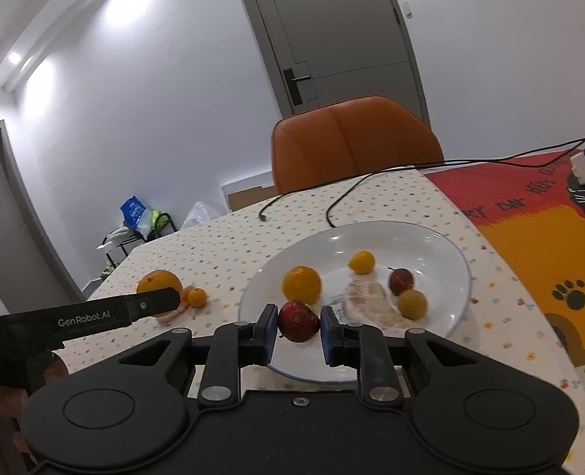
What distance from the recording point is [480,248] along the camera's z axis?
0.26m

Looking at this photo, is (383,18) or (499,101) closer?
(499,101)

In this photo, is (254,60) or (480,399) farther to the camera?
(254,60)

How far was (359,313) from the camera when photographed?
0.22m

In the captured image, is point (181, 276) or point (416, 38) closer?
point (181, 276)

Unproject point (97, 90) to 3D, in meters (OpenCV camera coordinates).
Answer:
(-1.435, -1.081, 1.525)

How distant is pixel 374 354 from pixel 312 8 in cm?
183.2

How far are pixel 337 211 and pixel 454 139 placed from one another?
4.037 ft

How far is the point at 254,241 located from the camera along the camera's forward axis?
18.11 inches

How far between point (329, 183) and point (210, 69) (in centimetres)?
141.4

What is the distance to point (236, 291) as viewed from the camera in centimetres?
34.6

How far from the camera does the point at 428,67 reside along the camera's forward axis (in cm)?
124.8

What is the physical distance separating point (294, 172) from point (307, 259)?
375 mm

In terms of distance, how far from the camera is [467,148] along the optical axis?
1.16 m

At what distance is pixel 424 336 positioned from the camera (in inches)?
3.27

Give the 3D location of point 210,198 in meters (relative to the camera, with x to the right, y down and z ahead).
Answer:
(-0.556, -0.269, 1.883)

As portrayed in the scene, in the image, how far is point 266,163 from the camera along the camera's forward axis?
1765mm

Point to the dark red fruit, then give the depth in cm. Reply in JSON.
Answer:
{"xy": [299, 320], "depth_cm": 12.7}

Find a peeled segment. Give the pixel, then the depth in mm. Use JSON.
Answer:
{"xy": [369, 302], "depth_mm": 231}
